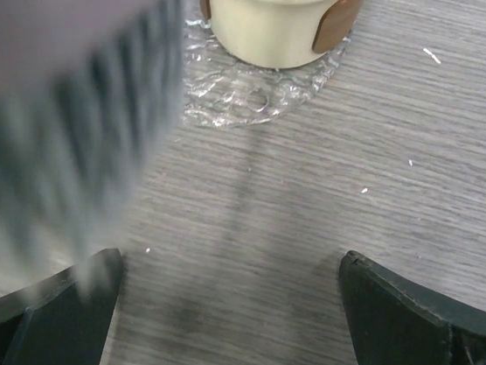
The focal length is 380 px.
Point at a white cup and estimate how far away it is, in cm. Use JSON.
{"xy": [276, 32], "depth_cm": 14.1}
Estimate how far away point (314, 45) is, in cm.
15.0
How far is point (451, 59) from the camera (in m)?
0.167
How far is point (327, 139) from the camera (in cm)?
16.2
